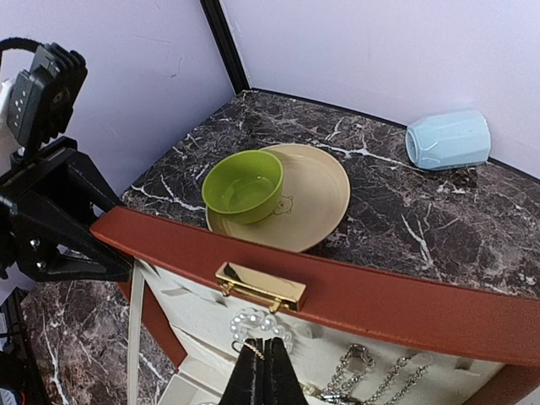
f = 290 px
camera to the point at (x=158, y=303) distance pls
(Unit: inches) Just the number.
8

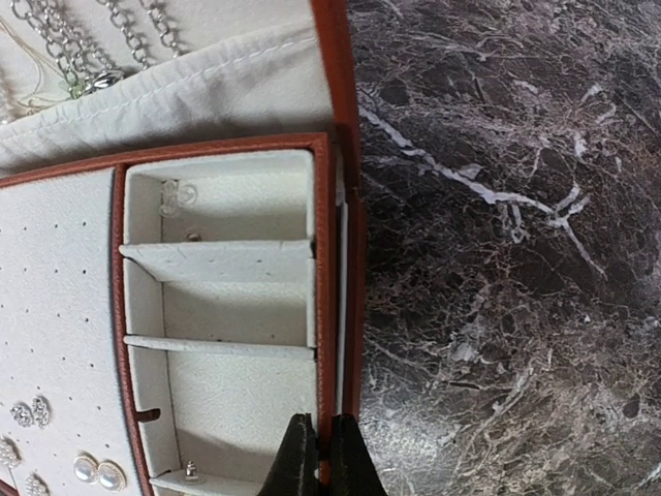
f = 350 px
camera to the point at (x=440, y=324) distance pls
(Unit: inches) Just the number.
7

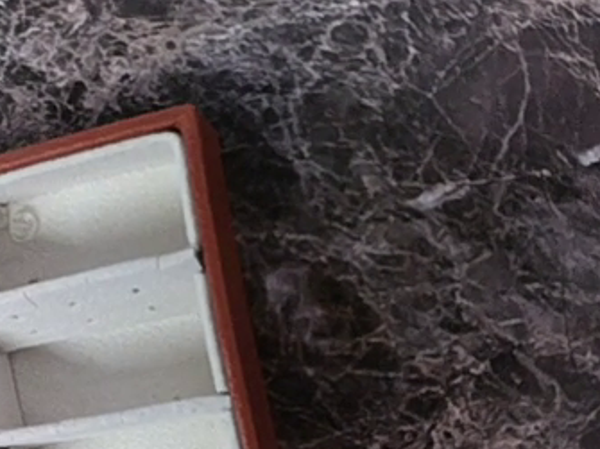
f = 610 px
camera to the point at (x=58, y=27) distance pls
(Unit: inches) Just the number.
5

